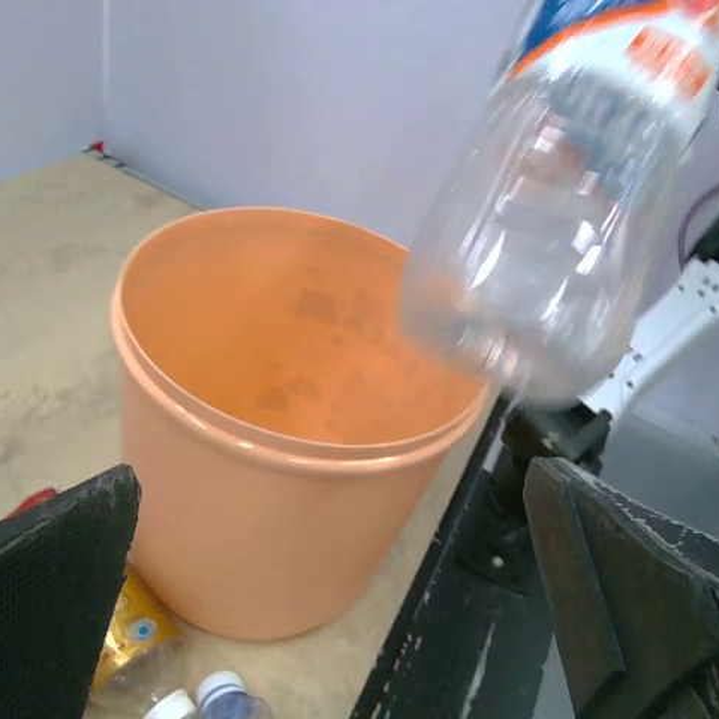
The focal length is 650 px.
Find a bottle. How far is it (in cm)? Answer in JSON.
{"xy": [541, 246], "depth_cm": 15.4}
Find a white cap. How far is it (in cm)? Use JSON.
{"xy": [219, 682], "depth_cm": 42.8}
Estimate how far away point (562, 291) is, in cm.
15.3
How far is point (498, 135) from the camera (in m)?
0.16
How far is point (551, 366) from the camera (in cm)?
15.8
